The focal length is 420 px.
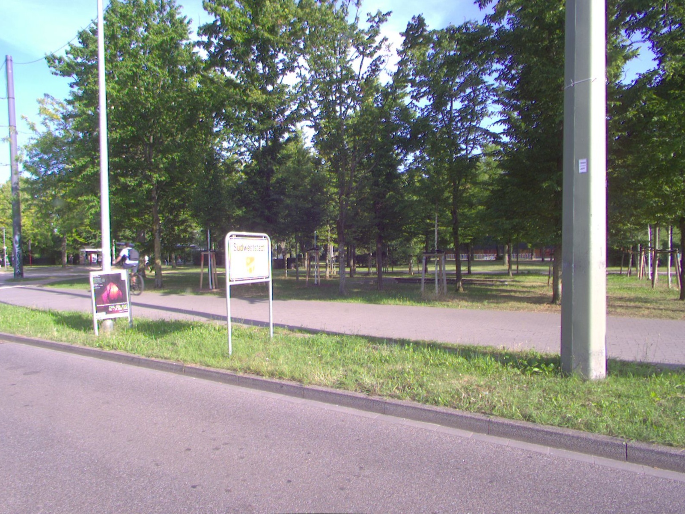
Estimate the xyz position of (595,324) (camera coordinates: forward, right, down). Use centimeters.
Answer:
(472, 273, 70)

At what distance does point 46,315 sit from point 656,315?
13580mm

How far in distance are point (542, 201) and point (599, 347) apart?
231 inches

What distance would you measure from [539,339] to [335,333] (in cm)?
326

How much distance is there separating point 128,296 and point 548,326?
7916 millimetres

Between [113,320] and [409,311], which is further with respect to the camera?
[409,311]

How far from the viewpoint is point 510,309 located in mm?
9958

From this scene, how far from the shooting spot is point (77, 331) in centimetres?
799

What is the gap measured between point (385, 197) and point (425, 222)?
15.4 metres

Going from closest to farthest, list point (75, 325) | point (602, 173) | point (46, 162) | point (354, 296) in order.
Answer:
1. point (602, 173)
2. point (75, 325)
3. point (354, 296)
4. point (46, 162)

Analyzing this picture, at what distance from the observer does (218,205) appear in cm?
1633

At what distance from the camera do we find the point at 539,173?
10.4 metres

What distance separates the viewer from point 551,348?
242 inches

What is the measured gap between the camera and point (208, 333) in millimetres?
7333

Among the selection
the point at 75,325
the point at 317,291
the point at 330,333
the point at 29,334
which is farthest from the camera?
the point at 317,291

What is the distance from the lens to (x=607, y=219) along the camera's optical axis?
4756mm

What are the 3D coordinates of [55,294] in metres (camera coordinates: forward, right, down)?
(15.19, -10.81, 1.34)

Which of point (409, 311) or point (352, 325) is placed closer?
point (352, 325)

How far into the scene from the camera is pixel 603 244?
15.6ft

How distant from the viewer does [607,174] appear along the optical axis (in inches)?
188

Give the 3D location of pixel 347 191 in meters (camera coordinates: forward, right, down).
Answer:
(13.60, 0.14, -2.03)

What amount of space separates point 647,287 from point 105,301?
713 inches

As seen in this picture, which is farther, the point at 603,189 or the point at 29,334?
the point at 29,334
